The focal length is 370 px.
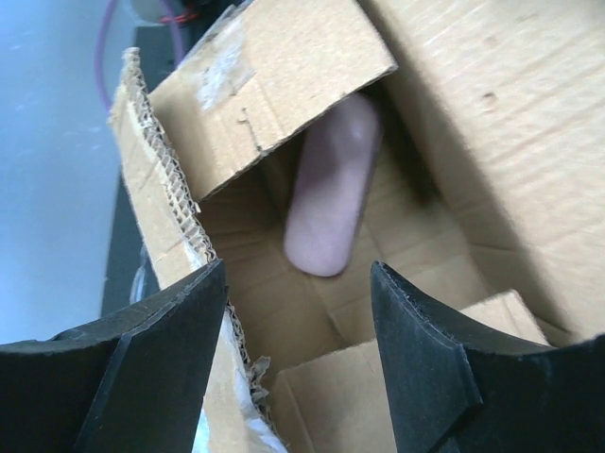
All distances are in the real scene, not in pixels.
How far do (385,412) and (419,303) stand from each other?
4.09 inches

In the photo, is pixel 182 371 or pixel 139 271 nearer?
pixel 182 371

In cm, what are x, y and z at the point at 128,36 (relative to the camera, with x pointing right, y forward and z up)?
(-21.0, 42.4, 21.8)

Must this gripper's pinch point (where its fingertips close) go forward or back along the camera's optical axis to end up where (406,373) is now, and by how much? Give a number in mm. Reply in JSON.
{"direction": "back", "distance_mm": 57}

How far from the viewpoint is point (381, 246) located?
1.079 ft

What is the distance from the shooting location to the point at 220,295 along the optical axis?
0.139 m

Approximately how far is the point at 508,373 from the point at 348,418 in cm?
15.5

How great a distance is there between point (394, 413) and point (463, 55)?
143mm

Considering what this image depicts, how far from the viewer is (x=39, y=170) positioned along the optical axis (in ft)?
1.549

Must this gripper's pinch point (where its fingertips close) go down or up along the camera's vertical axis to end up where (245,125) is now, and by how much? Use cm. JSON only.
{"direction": "up", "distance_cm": 6.6}

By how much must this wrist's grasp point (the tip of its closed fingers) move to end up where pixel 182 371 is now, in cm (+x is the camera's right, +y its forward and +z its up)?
(-2.9, -5.0, -2.1)

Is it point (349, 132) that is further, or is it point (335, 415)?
point (349, 132)

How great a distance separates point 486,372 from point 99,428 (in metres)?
0.066

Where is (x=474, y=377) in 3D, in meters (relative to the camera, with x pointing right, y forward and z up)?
(0.024, 0.054, -0.023)

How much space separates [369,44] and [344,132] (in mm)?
100

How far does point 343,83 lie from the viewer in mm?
165

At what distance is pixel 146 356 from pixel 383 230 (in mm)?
270

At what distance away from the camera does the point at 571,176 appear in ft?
0.475

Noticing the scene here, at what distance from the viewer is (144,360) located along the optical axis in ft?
0.254

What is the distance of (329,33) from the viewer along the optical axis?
0.555ft

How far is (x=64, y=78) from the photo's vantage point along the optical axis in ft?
1.495

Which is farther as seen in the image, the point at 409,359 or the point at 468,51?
the point at 468,51

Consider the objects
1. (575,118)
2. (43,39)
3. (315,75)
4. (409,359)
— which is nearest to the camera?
(409,359)

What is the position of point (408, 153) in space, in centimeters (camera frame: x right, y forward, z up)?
(8.5, 31.8, 6.1)

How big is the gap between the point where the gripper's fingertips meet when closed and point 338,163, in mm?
136

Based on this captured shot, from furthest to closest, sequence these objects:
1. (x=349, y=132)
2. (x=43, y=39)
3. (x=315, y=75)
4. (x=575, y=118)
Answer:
(x=43, y=39)
(x=349, y=132)
(x=315, y=75)
(x=575, y=118)

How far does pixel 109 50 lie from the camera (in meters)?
0.433
